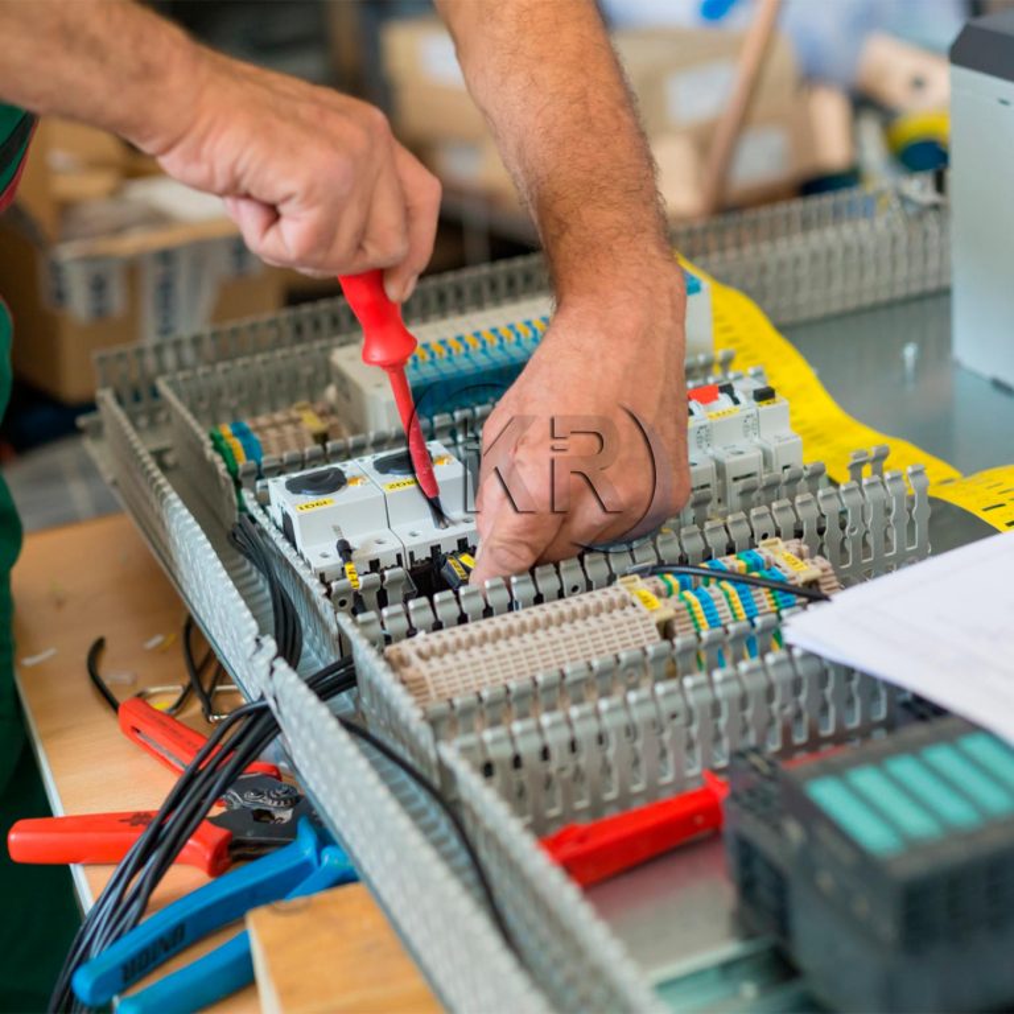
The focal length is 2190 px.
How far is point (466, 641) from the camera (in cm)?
116.9
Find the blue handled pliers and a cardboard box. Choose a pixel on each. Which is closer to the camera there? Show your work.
Blue handled pliers: pixel (202, 919), depth ≈ 117.2 cm
Cardboard box: pixel (697, 74), depth ≈ 306.5 cm
Compare the depths: 117.2 < 306.5
Closer: blue handled pliers
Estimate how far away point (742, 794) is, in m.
1.034
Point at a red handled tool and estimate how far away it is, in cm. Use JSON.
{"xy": [205, 849], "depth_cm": 120.6}
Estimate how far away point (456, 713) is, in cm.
111.3
